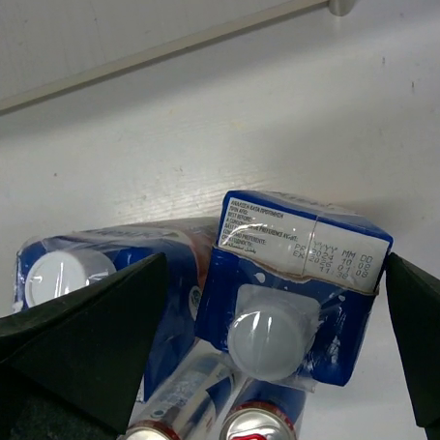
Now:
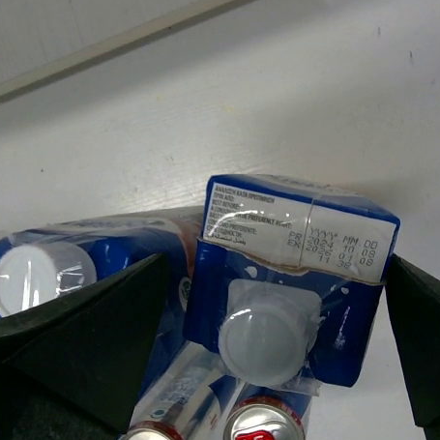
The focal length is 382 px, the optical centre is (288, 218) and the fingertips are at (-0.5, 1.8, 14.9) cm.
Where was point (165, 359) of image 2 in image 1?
[174, 360]
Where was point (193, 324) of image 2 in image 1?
[204, 323]
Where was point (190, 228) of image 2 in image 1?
[200, 240]
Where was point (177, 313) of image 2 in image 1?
[187, 318]
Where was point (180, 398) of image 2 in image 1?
[178, 401]
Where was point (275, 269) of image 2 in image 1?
[281, 276]
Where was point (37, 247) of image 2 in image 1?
[68, 253]
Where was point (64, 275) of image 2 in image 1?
[92, 280]
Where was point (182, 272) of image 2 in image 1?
[192, 281]
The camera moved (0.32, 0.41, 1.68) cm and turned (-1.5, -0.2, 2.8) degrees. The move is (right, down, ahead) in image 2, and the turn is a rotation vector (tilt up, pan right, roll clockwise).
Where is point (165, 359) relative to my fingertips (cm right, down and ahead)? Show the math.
In image 1: (174, 360)
Lens distortion: small
Corrected for the turn = (174, 360) rotated by (1.5, 0.2, -2.8) degrees = (183, 354)
Shift in x = 183 - 165 = 18 px
Pixels from centre = 183 - 288 = -105 px
Depth = (focal length * move right - pixels from centre * move ahead) / shift = (382 * 0.32 - (-105) * 1.68) / 18 = (122.24 - (-176.4)) / 18 = 298.64 / 18 = 16.6 cm
Right of the camera = (x - centre x) * depth / focal length = (165 - 288) * 16.6 / 382 = -5.3 cm
Down from the camera = (y - centre y) * depth / focal length = (359 - 218) * 16.6 / 382 = 6.1 cm
Offset = (right, down, depth) - fingertips = (-5.3, 6.1, 16.6) - (-0.5, 1.8, 14.9) = (-4.8, 4.3, 1.7) cm
Is that point where the fingertips would close? no
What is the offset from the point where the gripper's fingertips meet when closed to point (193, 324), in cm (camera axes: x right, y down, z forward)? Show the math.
In image 1: (204, 323)
Lens distortion: small
Corrected for the turn = (204, 323) rotated by (1.5, 0.2, -2.8) degrees = (211, 316)
Shift in x = 211 - 193 = 18 px
Pixels from centre = 211 - 288 = -77 px
Depth = (focal length * move right - pixels from centre * move ahead) / shift = (382 * 0.32 - (-77) * 1.68) / 18 = (122.24 - (-129.36)) / 18 = 251.6 / 18 = 14.0 cm
Right of the camera = (x - centre x) * depth / focal length = (193 - 288) * 14.0 / 382 = -3.5 cm
Down from the camera = (y - centre y) * depth / focal length = (324 - 218) * 14.0 / 382 = 3.9 cm
Offset = (right, down, depth) - fingertips = (-3.5, 3.9, 14.0) - (-0.5, 1.8, 14.9) = (-3.0, 2.1, -0.9) cm
Is that point where the fingertips would close? maybe
